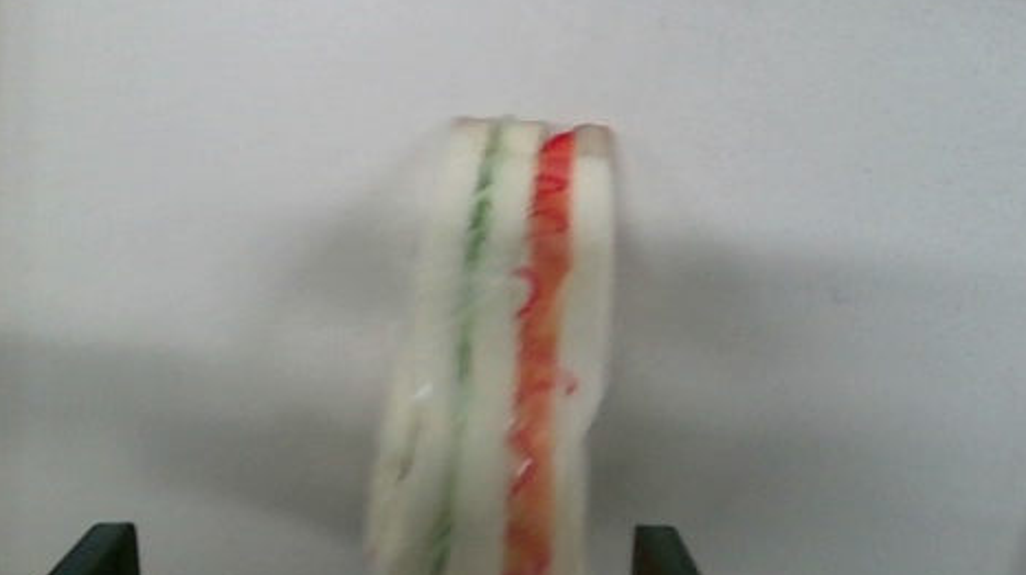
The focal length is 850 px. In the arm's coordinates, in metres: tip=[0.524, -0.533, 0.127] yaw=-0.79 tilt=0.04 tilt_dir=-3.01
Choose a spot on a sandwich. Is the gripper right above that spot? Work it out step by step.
Sandwich: at (499, 398)
Going straight down, the gripper lands at: (415, 412)
Offset right in the picture ≈ 0.023 m
Offset up in the picture ≈ 0.004 m
Picture right, in the arm's axes = (cos(yaw), sin(yaw)) = (cos(-0.79), sin(-0.79)) = (0.704, -0.710)
Picture up, in the arm's axes = (-sin(yaw), cos(yaw)) = (0.710, 0.704)
Move = offset right × picture right + offset up × picture up = 0.023 × (0.704, -0.710) + 0.004 × (0.710, 0.704) = (0.019, -0.014) m
New position = tip + move = (0.524, -0.533) + (0.019, -0.014) = (0.543, -0.547) m
Length of the move = √(0.019² + (-0.014)²) = 0.024 m
Lined up (within 0.02 m)? 0.024 ≥ 0.02, so no
